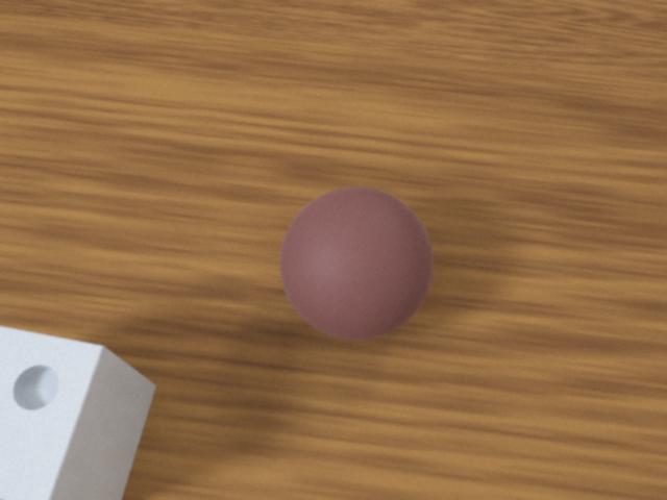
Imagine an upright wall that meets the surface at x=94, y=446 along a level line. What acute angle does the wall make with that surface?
0°
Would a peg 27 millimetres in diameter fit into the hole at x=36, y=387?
Nope
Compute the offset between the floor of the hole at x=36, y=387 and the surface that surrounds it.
6 millimetres
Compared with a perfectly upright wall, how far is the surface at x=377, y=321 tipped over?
21°
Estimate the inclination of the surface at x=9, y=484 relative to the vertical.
90°
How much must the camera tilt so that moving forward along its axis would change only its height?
24°
